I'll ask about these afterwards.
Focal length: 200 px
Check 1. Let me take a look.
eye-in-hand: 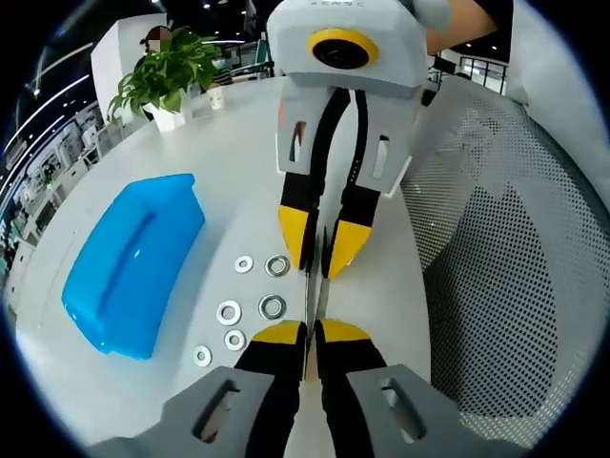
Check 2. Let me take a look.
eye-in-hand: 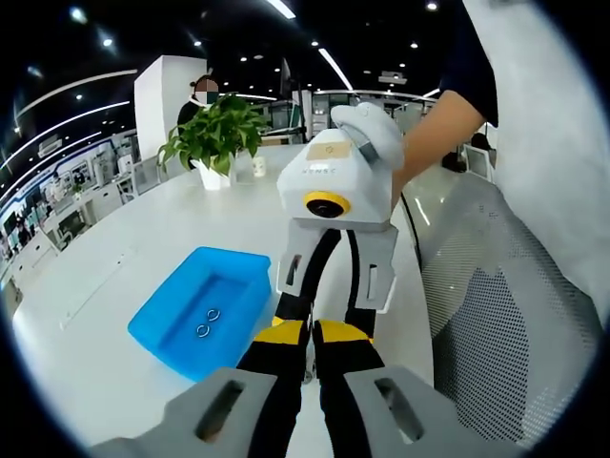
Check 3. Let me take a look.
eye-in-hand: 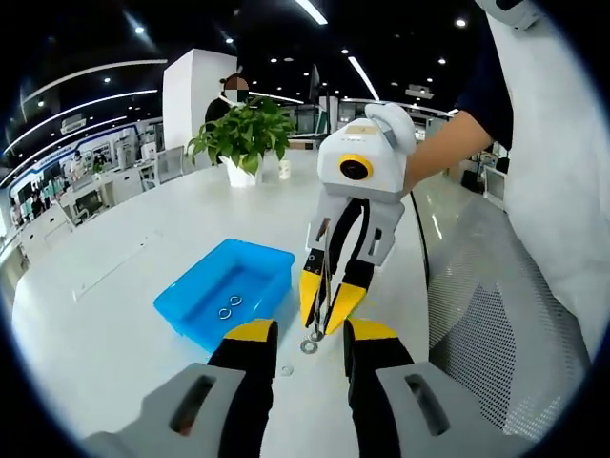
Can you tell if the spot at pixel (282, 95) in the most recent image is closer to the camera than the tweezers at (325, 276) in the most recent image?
No
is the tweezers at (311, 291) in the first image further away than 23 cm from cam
No
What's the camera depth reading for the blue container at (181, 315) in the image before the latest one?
Approximately 21.0 cm
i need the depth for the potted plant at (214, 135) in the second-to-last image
Approximately 48.5 cm
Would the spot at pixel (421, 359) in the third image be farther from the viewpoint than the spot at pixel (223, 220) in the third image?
No
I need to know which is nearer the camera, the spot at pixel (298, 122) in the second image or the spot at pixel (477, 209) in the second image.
The spot at pixel (477, 209) in the second image
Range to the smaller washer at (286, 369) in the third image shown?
Approximately 17.4 cm
